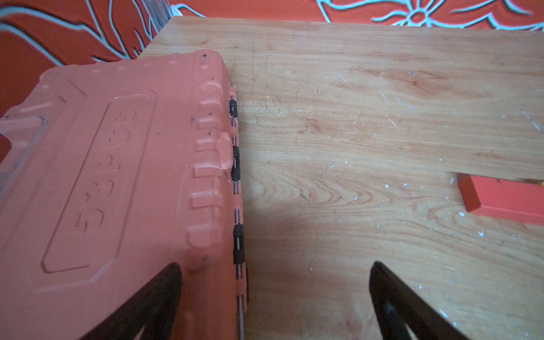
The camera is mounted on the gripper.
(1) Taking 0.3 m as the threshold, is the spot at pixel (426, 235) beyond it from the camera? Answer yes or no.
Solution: no
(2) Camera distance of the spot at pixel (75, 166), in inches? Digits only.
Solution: 5.4
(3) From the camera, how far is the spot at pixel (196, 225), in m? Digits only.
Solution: 0.112
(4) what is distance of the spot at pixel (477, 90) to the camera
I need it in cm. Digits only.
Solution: 24.8
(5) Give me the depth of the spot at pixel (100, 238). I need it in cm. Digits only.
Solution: 11.0
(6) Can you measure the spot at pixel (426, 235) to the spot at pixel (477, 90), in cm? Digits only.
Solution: 22.0
